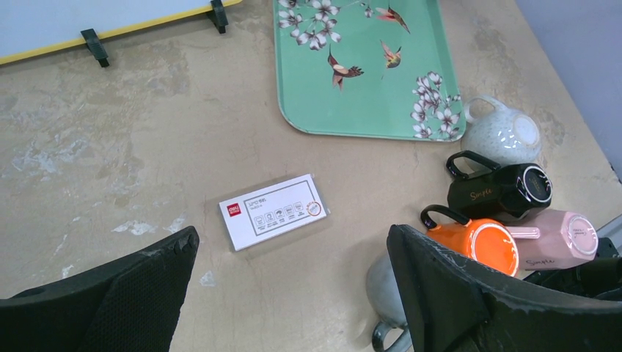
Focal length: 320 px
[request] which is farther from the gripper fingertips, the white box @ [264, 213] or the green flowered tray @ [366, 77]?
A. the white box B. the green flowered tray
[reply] B
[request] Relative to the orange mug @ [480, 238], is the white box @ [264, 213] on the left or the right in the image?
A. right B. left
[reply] B
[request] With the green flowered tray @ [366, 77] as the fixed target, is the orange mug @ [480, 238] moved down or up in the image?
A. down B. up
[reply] B
